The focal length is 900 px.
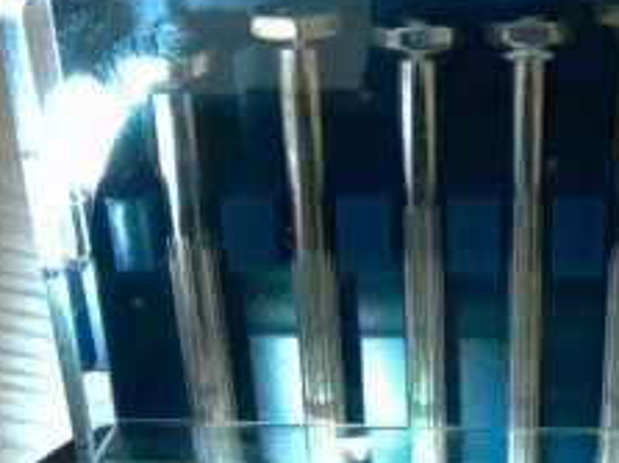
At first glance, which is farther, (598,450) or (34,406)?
(34,406)

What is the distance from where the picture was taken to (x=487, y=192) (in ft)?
0.231

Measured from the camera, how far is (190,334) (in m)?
0.081

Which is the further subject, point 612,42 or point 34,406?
point 34,406

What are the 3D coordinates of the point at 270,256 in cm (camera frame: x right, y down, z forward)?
(-0.3, 0.2, 7.6)

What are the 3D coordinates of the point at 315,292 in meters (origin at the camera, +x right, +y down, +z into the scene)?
(0.001, 0.005, 0.077)

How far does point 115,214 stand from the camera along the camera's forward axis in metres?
0.078

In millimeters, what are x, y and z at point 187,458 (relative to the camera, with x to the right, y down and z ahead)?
(-10, 20, 84)

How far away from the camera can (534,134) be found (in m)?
0.068

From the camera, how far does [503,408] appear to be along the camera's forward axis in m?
0.076

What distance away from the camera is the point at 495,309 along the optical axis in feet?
0.242

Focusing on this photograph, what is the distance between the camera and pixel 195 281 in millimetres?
79

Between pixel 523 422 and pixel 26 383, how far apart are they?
11.8 cm

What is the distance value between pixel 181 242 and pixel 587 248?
0.033 m

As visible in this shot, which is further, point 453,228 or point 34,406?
point 34,406

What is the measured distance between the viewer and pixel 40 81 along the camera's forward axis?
76 mm

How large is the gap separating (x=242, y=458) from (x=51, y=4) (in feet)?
0.137

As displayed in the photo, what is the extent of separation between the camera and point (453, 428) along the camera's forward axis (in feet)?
0.256

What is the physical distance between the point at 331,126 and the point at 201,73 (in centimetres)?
1.1
